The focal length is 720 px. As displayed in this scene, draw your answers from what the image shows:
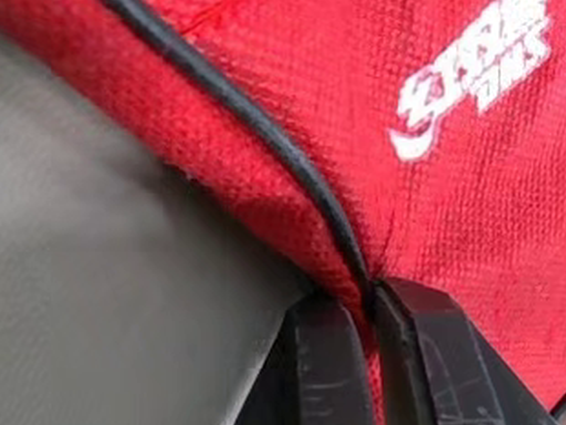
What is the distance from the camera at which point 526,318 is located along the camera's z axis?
137 millimetres

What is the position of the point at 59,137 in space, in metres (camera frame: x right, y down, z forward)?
(-0.026, -0.009, 0.083)

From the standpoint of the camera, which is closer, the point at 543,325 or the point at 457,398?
the point at 457,398

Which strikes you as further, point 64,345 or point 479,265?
point 479,265

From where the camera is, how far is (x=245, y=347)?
0.357 ft

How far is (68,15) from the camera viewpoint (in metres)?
0.063

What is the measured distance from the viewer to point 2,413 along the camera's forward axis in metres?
0.080

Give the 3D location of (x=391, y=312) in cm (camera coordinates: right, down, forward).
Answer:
(1.2, 1.1, 8.0)

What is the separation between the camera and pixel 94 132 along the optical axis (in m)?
0.087

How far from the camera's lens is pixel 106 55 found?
6.5 cm

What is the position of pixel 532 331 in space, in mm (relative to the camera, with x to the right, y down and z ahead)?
(48, 23, 139)

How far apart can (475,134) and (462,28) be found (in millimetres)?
16

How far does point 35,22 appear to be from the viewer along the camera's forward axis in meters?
0.065

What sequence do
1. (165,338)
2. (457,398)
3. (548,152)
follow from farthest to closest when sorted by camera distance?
1. (548,152)
2. (165,338)
3. (457,398)

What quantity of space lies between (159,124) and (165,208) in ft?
0.085

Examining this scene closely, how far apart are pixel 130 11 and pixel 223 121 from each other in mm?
14

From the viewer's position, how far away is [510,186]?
12.3 cm

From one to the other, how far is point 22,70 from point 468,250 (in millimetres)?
73

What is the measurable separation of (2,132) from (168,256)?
28mm

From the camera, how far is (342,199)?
8.7 cm

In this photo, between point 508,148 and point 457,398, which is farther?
point 508,148

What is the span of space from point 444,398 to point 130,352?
0.139 ft

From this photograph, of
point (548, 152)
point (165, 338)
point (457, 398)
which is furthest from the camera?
point (548, 152)
